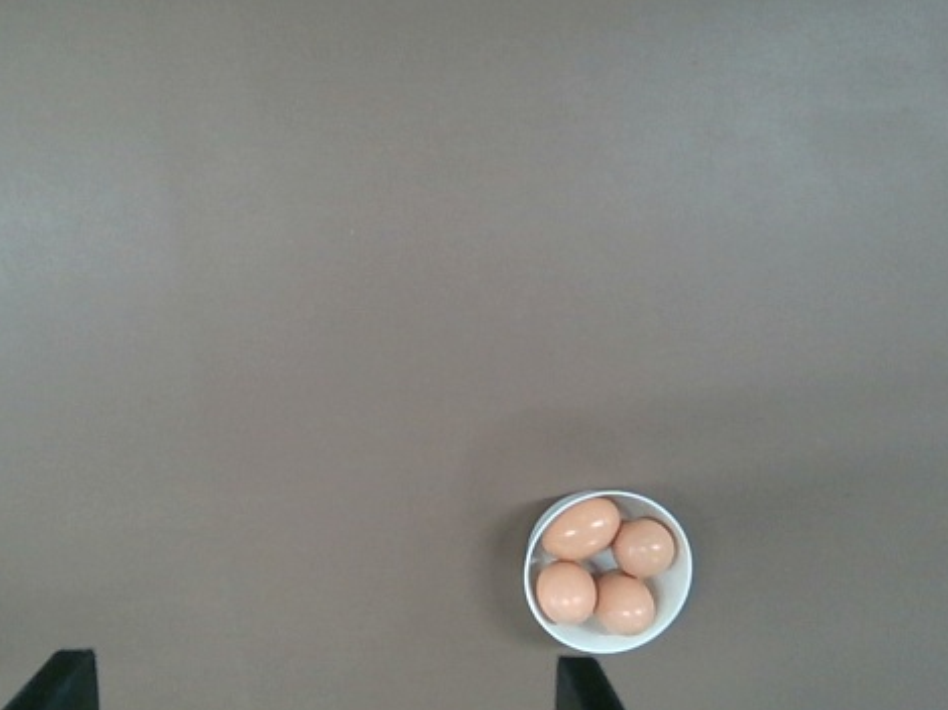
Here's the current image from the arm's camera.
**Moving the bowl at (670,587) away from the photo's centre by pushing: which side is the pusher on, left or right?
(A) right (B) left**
(B) left

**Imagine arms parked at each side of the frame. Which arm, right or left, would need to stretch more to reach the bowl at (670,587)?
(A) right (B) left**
(B) left

